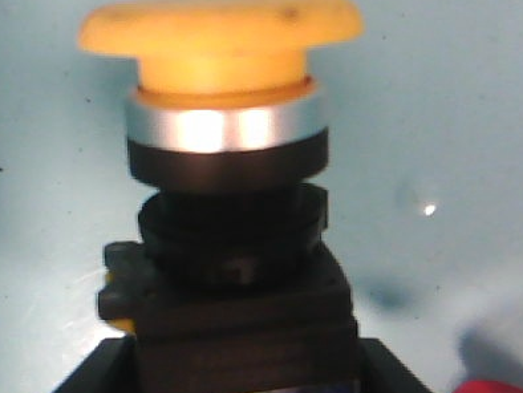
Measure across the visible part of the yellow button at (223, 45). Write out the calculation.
Physical span ≈ 3.5 cm
Edges: (96, 53), (352, 37)
Span in pixels = sqrt((352 - 96)^2 + (53 - 37)^2) = 256 px
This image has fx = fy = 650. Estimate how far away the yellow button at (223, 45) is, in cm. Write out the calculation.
Distance from the camera = focal length * physical span / span in pixels = 650 * 3.5 / 256 = 8.9 cm
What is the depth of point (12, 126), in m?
0.158
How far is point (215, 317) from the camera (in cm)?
9.3
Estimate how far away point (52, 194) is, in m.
0.161
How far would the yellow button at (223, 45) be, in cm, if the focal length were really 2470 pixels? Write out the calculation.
Distance from the camera = focal length * physical span / span in pixels = 2470 * 3.5 / 256 = 33.8 cm
